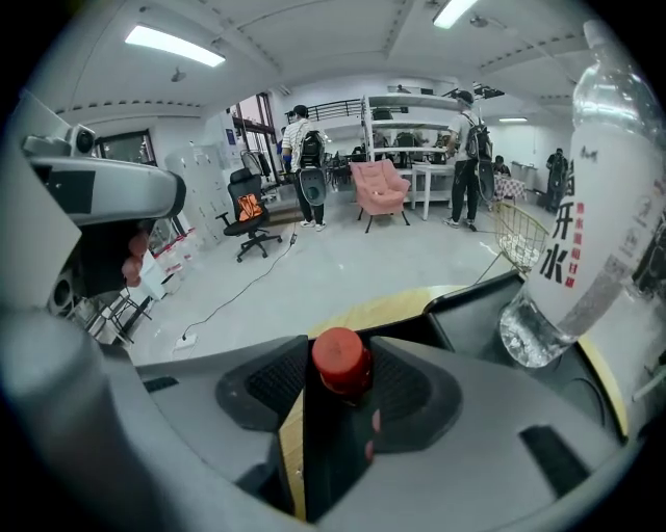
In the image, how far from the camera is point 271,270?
5.418 ft

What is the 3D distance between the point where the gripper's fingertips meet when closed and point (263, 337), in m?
1.17

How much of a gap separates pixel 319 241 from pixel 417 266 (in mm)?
1205

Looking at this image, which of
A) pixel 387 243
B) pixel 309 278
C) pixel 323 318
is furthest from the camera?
pixel 387 243

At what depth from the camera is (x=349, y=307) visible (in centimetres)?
114.6

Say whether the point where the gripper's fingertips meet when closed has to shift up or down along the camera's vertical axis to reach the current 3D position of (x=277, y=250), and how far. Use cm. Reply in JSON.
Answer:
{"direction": "up", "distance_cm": 18.4}

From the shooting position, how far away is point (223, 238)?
2665 mm

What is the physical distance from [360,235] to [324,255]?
568 mm

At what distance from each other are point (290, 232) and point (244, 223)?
76.8 centimetres

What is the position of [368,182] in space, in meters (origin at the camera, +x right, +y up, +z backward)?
(0.448, 1.129, -2.094)

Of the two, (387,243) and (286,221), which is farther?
(286,221)

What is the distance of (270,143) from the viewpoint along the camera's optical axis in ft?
18.75

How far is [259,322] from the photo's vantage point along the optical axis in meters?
1.13

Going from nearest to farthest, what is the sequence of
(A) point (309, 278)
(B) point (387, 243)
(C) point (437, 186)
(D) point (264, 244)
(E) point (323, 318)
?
(E) point (323, 318)
(A) point (309, 278)
(B) point (387, 243)
(D) point (264, 244)
(C) point (437, 186)

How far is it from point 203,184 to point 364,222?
2907mm

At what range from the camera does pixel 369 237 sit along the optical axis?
1904 mm

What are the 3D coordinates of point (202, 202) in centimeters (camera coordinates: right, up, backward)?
(-236.4, 103.1, -215.0)

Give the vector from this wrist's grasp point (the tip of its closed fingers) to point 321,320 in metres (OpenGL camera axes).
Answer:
(-0.112, -0.376, -0.975)

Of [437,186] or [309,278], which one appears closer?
[309,278]

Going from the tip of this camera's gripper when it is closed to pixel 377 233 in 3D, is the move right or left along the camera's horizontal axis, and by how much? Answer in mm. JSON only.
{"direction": "right", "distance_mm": 516}

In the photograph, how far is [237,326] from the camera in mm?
1102

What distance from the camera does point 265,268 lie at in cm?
169.5

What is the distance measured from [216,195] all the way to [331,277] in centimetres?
287.4

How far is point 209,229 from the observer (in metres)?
2.35

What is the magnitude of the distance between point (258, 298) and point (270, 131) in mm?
7861

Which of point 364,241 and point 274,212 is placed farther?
point 274,212

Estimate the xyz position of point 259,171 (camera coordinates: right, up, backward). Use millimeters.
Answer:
(-2359, 2697, -4097)
